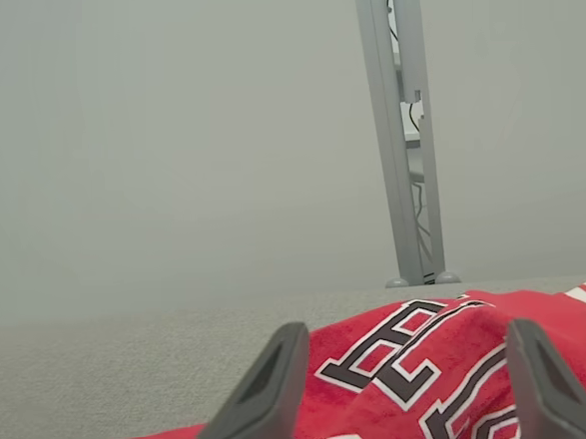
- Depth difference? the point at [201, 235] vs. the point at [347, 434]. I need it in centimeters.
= 62.5
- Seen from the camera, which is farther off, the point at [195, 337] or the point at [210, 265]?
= point at [210, 265]
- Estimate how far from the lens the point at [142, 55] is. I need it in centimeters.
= 71.7
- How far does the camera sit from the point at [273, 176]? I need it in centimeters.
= 72.1
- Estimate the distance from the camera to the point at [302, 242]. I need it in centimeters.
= 74.5
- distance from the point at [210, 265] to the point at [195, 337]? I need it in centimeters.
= 40.6
